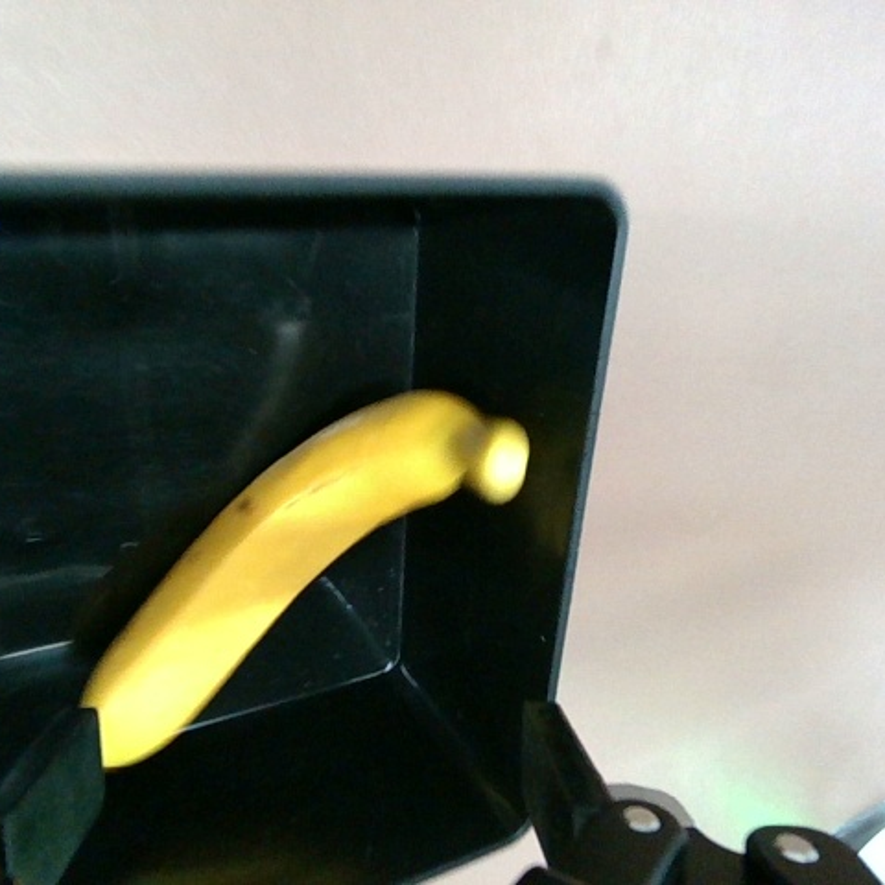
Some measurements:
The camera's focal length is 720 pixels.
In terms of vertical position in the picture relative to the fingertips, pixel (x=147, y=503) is further up.
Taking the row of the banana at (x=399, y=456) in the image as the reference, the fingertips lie below it.
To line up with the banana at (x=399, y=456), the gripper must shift right.
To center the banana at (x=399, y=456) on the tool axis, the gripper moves 0.023 m to the right and 0.053 m up.
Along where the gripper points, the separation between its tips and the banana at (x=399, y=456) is 0.087 m.
